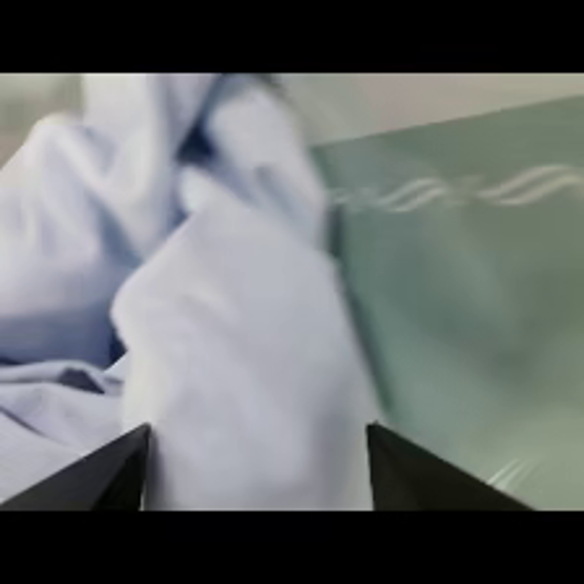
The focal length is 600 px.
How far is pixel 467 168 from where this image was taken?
6.16 inches

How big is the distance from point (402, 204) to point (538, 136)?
0.042m

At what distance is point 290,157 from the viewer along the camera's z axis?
0.202 metres

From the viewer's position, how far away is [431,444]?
0.190m

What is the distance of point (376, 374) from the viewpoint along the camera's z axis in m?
0.201

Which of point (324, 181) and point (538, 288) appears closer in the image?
point (538, 288)

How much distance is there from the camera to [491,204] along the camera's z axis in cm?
15.4

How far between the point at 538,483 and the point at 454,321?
49mm

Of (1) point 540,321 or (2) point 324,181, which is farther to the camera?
(2) point 324,181

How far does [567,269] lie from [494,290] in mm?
20

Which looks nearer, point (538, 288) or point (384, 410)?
point (538, 288)

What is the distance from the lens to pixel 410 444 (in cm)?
17.5

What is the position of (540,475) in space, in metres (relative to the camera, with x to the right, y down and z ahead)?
(0.077, 0.041, 0.162)

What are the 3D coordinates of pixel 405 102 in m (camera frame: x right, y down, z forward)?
(0.042, -0.061, 0.165)

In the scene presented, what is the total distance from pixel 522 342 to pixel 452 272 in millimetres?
27

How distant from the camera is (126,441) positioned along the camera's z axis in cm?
17.1

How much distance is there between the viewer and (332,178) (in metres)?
0.194

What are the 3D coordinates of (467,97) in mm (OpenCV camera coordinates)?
(54, -58, 152)

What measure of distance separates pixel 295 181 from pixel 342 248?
0.028 m

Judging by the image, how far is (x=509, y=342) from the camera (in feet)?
0.524
